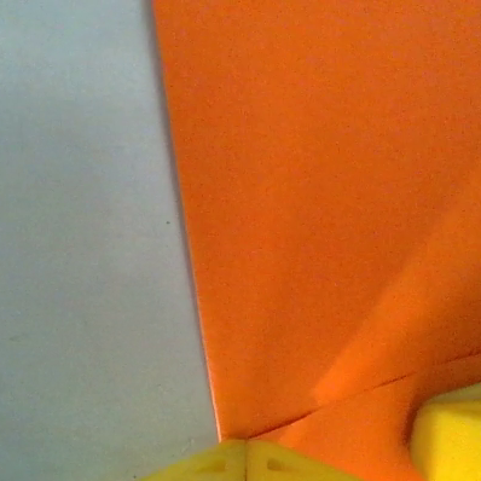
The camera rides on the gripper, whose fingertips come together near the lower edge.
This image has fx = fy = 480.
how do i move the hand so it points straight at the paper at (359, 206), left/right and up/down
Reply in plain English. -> Shift it 2.2 centimeters right and 4.6 centimeters up.
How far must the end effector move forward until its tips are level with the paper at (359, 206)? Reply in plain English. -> Approx. 2.3 centimeters.
